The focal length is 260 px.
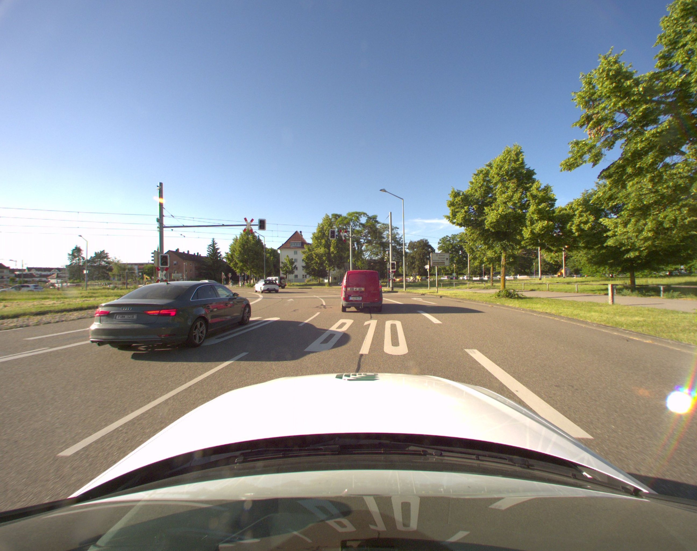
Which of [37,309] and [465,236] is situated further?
[465,236]

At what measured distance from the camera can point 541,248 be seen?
49.8ft

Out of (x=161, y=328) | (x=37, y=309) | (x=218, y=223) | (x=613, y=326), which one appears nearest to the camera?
(x=161, y=328)

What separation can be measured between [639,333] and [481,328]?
3439 mm

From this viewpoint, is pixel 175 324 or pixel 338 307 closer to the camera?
pixel 175 324

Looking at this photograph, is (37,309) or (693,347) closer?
(693,347)

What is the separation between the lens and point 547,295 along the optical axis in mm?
17363

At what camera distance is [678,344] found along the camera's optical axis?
17.7 feet

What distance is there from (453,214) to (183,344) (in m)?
15.6

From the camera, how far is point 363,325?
7.93 meters

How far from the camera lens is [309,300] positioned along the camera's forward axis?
17052mm

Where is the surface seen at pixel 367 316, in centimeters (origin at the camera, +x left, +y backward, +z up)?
(-51, -972, -158)

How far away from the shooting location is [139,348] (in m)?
4.42

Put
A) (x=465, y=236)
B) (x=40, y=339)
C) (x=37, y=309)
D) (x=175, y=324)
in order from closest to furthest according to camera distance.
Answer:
(x=175, y=324)
(x=40, y=339)
(x=37, y=309)
(x=465, y=236)

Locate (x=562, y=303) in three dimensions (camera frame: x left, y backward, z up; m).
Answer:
(-10.24, -12.78, -1.43)

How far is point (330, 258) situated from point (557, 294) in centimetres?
2917

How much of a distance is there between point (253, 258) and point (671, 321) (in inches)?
2009

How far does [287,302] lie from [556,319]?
12728mm

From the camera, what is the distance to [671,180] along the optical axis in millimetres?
6925

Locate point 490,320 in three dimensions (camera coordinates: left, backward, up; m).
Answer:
(-4.58, -8.69, -1.52)

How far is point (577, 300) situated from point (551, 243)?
347 centimetres

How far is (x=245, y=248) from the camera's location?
49533 mm

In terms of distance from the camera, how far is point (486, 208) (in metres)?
15.2
